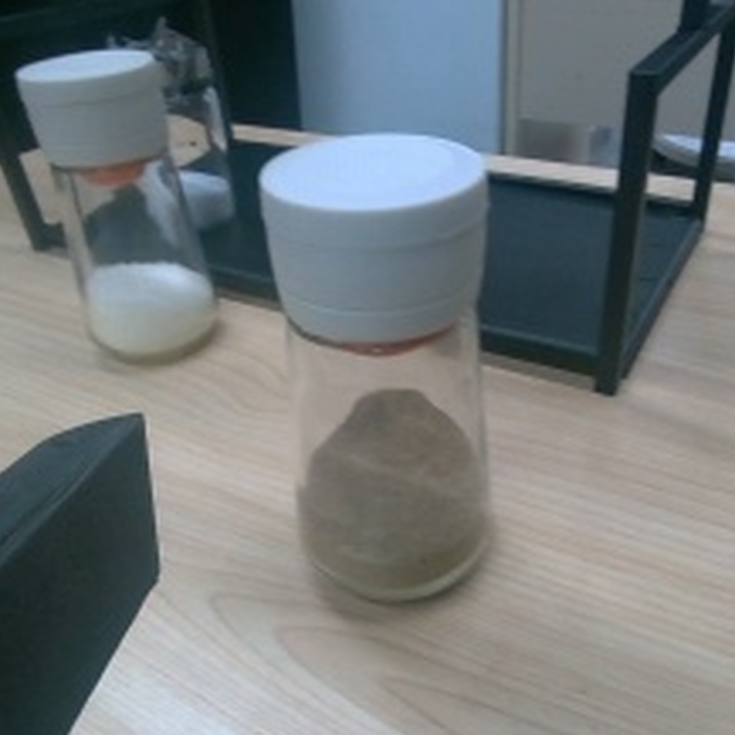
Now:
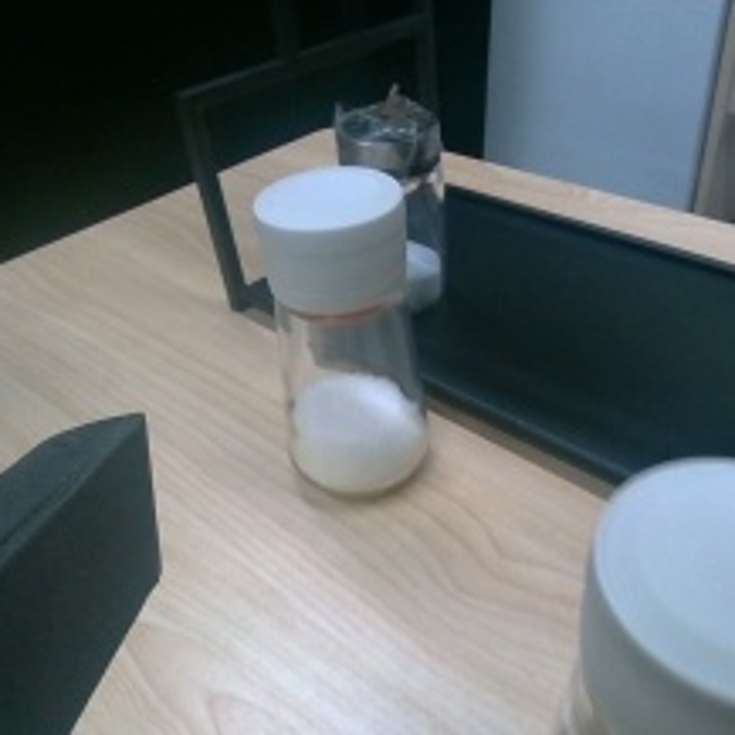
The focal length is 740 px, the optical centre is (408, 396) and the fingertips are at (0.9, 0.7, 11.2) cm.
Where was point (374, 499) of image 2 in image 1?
[170, 361]
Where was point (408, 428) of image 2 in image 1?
[199, 290]
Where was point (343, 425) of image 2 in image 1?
[138, 287]
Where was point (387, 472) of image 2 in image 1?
[180, 330]
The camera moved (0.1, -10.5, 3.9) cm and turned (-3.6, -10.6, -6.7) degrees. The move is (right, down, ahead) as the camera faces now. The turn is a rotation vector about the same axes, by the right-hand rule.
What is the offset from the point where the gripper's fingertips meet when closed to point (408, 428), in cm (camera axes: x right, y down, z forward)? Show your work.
Match in image 1: (199, 290)
Lens distortion: small
Without the rotation = (199, 290) rotated by (3.6, 10.6, 6.7) degrees = (355, 231)
Parallax in y = 231 - 428 = -197 px
Pixels from centre = 231 - 396 = -165 px
Depth = (focal length * move down - pixels from centre * move ahead) / parallax = (740 * (-10.5) - (-165) * 3.9) / (-197) = (-7770 - (-643.5)) / (-197) = -7126.5 / (-197) = 36.2 cm
Right of the camera = (x - centre x) * depth / focal length = (408 - 408) * 36.2 / 740 = 0.0 cm
Down from the camera = (y - centre y) * depth / focal length = (428 - 396) * 36.2 / 740 = 1.6 cm
Offset = (right, down, depth) - fingertips = (0.0, 1.6, 36.2) - (0.9, 0.7, 11.2) = (-0.9, 0.9, 25.0) cm
Between the fingers? no
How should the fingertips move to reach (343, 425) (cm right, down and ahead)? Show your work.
Match in image 1: (138, 287)
Lens distortion: small
Without the rotation = (138, 287) rotated by (3.6, 10.6, 6.7) degrees = (299, 223)
Parallax in y = 223 - 425 = -202 px
Pixels from centre = 223 - 396 = -173 px
Depth = (focal length * move down - pixels from centre * move ahead) / parallax = (740 * (-10.5) - (-173) * 3.9) / (-202) = (-7770 - (-674.7)) / (-202) = -7095.3 / (-202) = 35.1 cm
Right of the camera = (x - centre x) * depth / focal length = (343 - 408) * 35.1 / 740 = -3.1 cm
Down from the camera = (y - centre y) * depth / focal length = (425 - 396) * 35.1 / 740 = 1.4 cm
Offset = (right, down, depth) - fingertips = (-3.1, 1.4, 35.1) - (0.9, 0.7, 11.2) = (-4.0, 0.7, 23.9) cm
Between the fingers? no
